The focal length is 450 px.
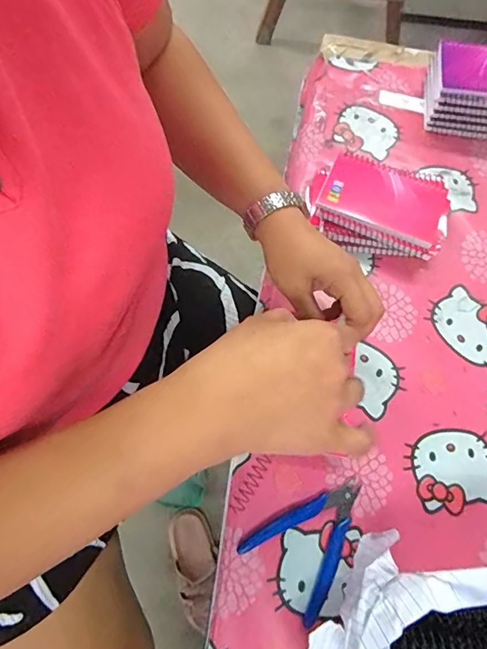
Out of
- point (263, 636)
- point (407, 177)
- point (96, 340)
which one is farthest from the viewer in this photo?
point (407, 177)

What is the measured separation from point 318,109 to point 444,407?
0.399 metres

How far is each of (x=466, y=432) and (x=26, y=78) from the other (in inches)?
17.96

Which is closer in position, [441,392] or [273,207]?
[273,207]

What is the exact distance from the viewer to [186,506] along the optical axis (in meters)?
1.043

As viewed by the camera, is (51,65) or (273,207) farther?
(273,207)

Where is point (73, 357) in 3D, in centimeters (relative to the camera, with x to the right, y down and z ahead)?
(-10.6, 2.1, 27.9)

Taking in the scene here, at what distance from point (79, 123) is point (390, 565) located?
37.3cm

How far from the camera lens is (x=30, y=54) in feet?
0.673

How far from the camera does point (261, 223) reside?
38.9cm

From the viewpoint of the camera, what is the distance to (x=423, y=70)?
60.1 centimetres

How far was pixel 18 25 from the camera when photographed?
19.7 cm

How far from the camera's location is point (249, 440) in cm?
24.9

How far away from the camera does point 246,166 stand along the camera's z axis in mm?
391

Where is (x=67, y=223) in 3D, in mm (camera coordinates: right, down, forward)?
(-95, -55, 240)

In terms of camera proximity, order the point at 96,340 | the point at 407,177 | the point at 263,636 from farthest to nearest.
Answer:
1. the point at 407,177
2. the point at 263,636
3. the point at 96,340

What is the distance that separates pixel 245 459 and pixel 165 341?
15.3 cm

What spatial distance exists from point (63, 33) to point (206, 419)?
0.211 m

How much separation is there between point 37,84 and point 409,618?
38.5 cm

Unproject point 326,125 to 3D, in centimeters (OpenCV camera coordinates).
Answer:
(10.6, -25.5, 56.5)

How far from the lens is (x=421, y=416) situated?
446mm

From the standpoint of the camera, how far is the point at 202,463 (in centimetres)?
24.4

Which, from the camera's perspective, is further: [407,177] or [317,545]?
[407,177]
